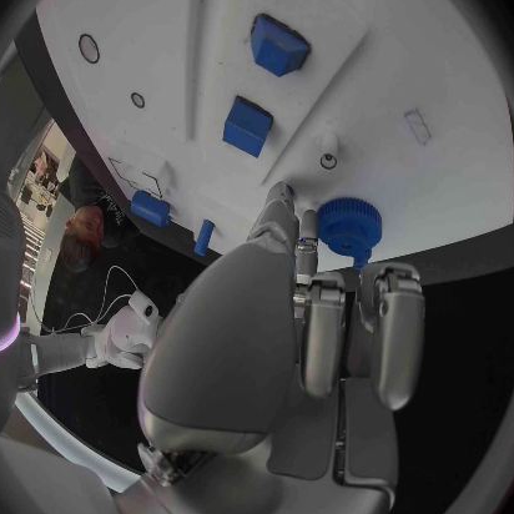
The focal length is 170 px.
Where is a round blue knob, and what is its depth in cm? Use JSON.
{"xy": [349, 225], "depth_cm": 11.5}
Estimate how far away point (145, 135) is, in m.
0.124
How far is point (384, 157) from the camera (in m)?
0.073
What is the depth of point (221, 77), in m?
0.065
